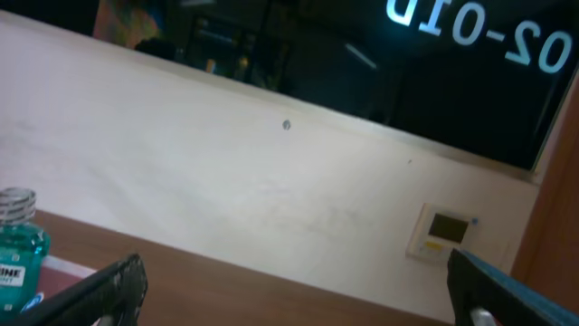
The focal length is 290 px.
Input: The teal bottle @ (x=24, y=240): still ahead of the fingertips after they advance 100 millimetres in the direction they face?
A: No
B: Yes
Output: B: Yes
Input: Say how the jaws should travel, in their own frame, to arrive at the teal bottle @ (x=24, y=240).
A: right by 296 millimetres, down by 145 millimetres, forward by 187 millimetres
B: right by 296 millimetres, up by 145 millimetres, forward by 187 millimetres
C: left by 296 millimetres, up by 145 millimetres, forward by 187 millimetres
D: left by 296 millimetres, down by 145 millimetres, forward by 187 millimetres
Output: D: left by 296 millimetres, down by 145 millimetres, forward by 187 millimetres
